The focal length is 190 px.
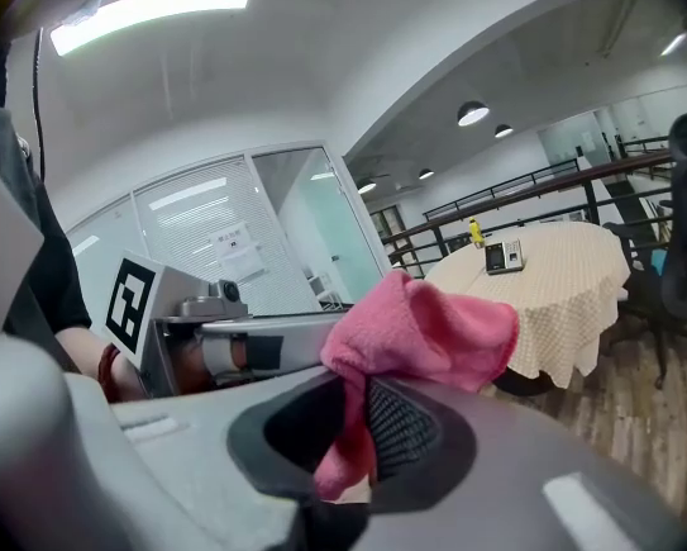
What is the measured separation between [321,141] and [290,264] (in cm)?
164.3

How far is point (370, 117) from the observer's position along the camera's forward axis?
1721mm

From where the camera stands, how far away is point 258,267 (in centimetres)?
169.5

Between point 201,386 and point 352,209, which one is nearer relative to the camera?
point 201,386

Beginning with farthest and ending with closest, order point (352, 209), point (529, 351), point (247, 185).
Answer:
point (352, 209)
point (247, 185)
point (529, 351)

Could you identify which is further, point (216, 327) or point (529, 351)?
point (529, 351)

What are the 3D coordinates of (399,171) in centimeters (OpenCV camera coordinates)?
(162.8, -311.3, 509.7)

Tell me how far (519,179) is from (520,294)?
7169mm

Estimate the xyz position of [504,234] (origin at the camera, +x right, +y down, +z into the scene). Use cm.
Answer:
(113.0, -28.3, 106.4)

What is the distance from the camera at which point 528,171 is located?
397.8cm

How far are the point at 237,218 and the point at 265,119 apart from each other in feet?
4.292

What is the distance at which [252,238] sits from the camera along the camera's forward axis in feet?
5.538

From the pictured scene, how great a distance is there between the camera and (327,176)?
7.805 ft

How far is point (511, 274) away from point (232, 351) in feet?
3.077

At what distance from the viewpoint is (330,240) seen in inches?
120.54

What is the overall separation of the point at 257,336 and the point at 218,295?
7.1 cm

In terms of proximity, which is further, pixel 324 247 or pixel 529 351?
pixel 324 247

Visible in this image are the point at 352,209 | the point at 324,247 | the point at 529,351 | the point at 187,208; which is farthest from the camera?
the point at 324,247

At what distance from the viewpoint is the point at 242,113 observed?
5.468ft

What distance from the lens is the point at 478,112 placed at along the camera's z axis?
6.359 ft

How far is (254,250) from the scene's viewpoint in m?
1.689

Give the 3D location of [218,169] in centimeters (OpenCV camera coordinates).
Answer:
(-125.1, -102.7, 156.3)

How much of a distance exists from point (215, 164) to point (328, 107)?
171.5 centimetres
